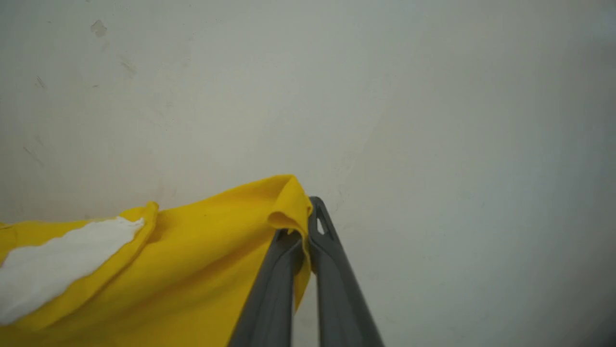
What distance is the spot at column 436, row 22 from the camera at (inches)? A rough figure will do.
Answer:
approx. 12 in
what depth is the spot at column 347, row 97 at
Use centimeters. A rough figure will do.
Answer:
approx. 30 cm
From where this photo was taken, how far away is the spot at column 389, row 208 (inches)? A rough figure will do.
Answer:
approx. 13 in
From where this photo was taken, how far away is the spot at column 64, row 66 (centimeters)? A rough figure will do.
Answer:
approx. 27 cm
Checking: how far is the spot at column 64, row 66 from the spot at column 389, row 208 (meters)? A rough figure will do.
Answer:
approx. 0.45 m
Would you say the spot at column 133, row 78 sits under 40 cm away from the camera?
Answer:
yes
